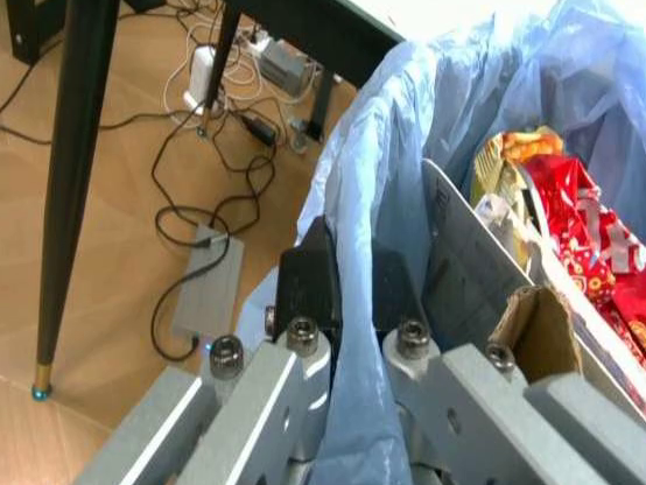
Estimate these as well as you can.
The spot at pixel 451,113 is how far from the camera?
Roughly 6.1 in.
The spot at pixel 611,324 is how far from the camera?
Roughly 5.8 in.
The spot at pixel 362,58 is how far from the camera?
Roughly 10.9 in.
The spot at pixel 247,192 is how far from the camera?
Roughly 47.1 in.
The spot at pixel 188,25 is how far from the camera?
Roughly 59.5 in.
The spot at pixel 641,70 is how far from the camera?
Roughly 5.8 in.
